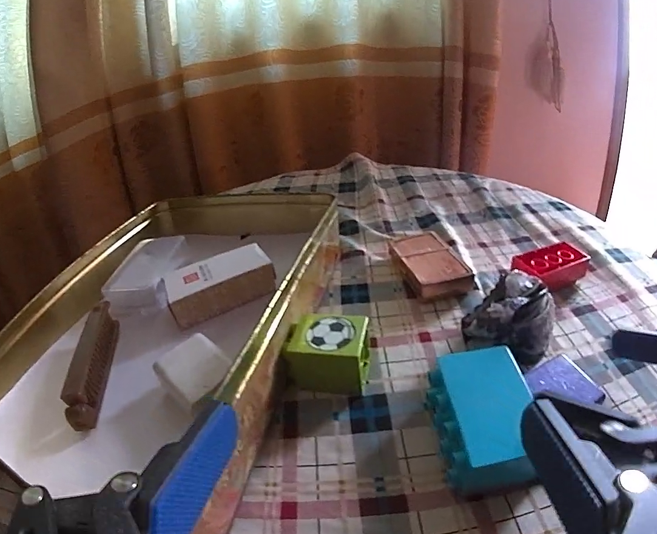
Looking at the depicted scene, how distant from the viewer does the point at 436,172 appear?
1.518ft

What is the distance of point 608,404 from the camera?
15.0 centimetres

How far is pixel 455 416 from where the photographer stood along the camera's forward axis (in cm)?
14.1

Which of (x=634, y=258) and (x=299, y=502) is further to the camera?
(x=634, y=258)

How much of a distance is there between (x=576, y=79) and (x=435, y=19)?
0.469 meters

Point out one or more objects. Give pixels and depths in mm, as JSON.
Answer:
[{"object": "brown comb", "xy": [91, 366], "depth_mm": 185}, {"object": "gold tin", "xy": [292, 275], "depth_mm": 203}, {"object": "green football cube", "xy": [328, 351], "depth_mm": 183}, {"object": "teal brick", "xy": [480, 415], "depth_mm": 137}]

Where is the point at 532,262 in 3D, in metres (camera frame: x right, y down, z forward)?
(0.150, -0.006, 0.246)

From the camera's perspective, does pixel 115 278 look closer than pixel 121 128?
Yes

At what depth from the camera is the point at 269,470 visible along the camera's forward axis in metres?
0.157

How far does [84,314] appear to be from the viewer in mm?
263

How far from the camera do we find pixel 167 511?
6.6 cm

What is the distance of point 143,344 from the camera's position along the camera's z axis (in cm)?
23.1

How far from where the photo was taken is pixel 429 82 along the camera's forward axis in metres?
0.648

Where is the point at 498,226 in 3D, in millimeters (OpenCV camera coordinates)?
(166, -43, 337)

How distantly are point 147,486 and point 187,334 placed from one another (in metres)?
0.177

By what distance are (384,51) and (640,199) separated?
115.7 cm

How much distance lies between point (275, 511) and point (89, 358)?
0.142 metres

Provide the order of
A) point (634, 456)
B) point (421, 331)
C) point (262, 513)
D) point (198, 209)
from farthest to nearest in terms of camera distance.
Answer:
point (198, 209), point (421, 331), point (262, 513), point (634, 456)
